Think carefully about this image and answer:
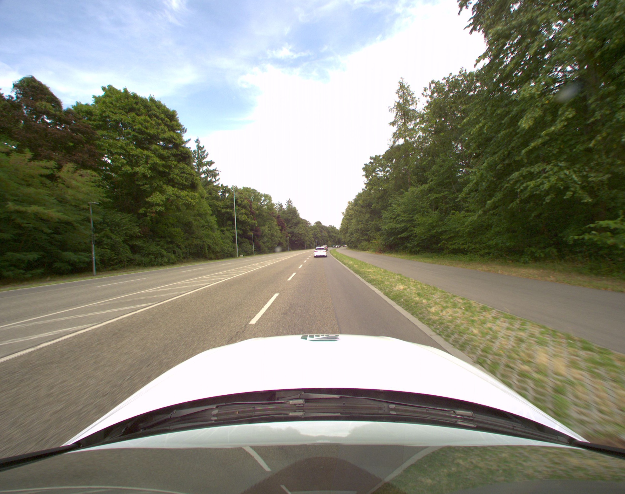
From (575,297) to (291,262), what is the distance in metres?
19.0

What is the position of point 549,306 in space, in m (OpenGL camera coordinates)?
(5.06, -1.30, -5.10)

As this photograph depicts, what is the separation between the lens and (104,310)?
241 inches

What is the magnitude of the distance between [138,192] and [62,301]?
2312 cm

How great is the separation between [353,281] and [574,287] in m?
6.66

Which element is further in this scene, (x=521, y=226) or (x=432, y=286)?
(x=521, y=226)

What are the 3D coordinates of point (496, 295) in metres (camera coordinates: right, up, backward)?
(4.81, -1.32, -6.27)

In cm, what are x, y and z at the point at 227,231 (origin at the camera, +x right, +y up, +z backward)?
(-1656, 257, -4341)

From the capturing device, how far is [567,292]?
6099mm

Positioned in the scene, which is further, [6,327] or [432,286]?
[432,286]

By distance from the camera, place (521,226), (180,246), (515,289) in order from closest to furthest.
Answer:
(515,289) < (521,226) < (180,246)

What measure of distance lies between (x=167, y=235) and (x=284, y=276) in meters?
22.3

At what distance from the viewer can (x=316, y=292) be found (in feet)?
25.0

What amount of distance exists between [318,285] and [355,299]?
2613mm

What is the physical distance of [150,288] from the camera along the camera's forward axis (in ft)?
30.9

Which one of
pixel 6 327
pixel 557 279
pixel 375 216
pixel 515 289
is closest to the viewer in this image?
pixel 6 327

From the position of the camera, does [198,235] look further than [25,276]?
Yes

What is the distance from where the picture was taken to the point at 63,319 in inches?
210

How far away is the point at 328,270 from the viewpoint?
14.1m

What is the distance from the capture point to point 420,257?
2016 centimetres

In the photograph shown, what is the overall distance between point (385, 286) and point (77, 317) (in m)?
8.61

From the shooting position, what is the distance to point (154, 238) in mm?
26623

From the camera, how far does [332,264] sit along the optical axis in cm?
1893
